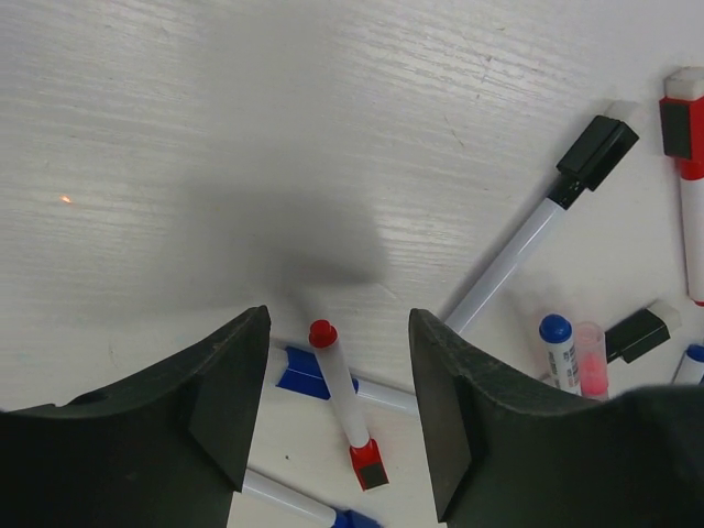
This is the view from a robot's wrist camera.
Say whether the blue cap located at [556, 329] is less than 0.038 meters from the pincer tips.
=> no
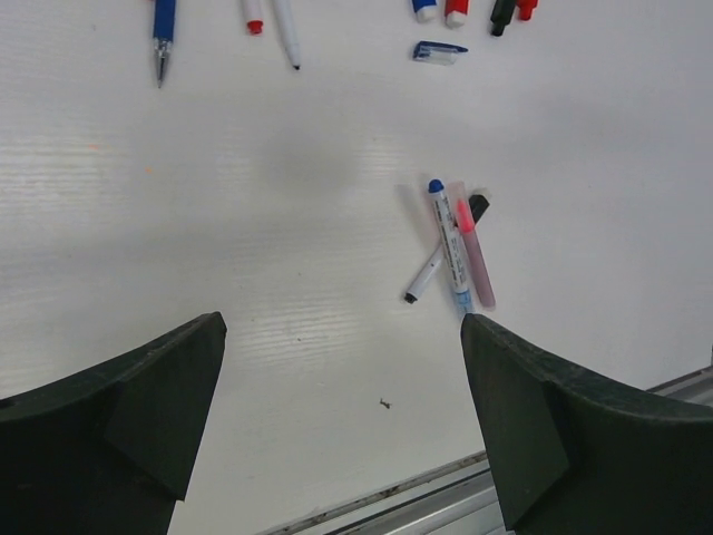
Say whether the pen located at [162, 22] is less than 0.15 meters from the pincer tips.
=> no
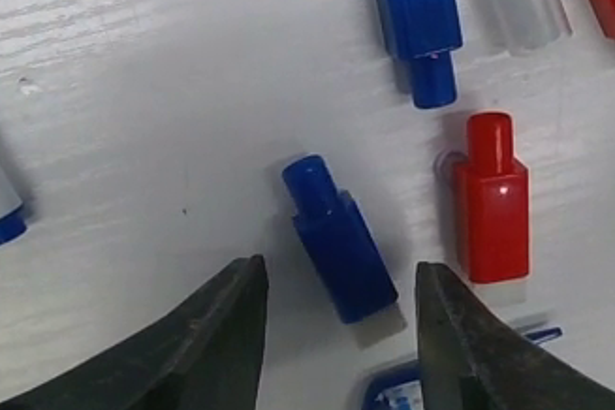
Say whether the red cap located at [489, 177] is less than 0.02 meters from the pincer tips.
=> no
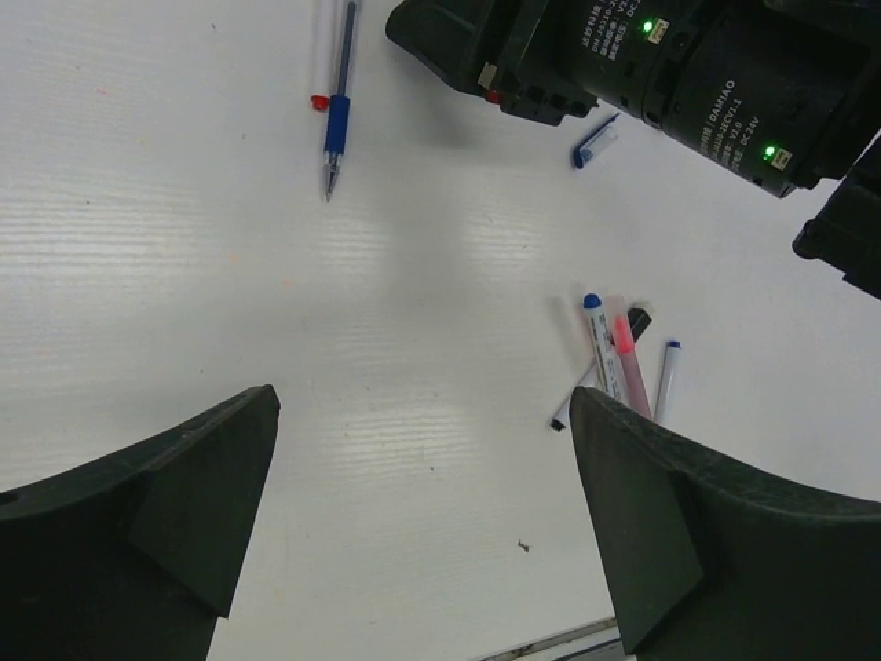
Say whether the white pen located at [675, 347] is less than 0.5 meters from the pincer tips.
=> yes
